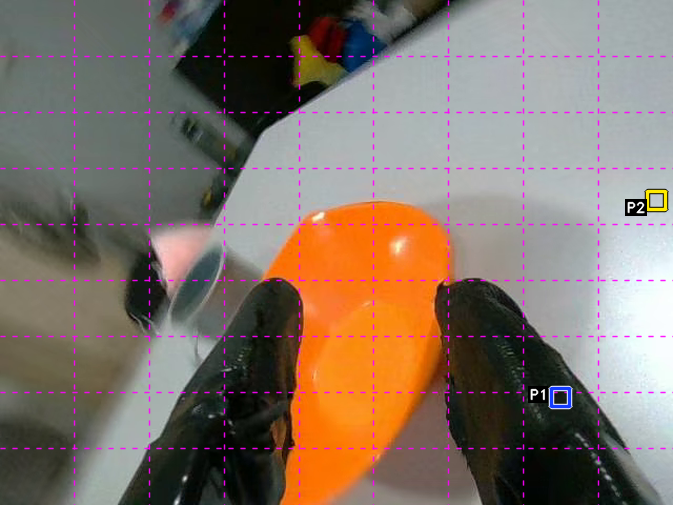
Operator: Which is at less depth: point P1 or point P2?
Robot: point P1
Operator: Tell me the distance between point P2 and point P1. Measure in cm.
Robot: 19.5 cm
